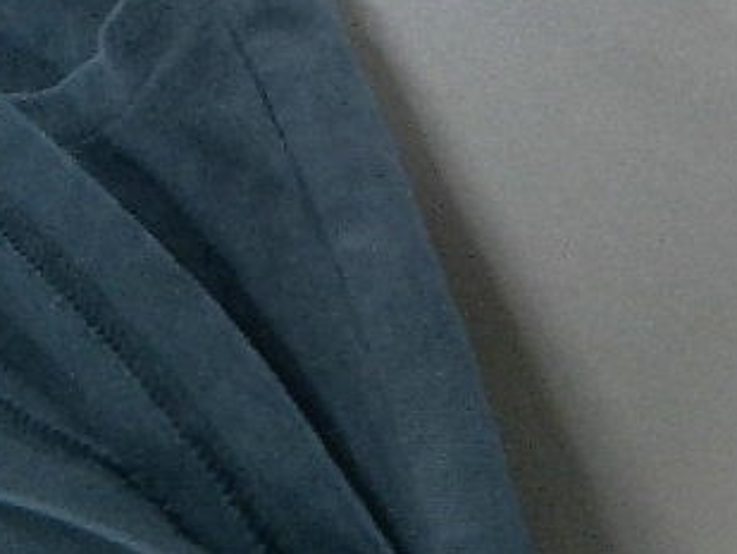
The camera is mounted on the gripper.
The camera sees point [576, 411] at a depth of 22.0 cm.
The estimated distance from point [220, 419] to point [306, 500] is 2.4 cm.
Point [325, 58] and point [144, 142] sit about 4.3 cm from each other.
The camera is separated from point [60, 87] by 23.5 cm.
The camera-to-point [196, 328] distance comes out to 22.4 cm.
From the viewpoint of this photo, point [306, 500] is 21.5 cm away.
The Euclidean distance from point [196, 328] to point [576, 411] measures 7.7 cm.
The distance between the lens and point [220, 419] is 22.1 cm.
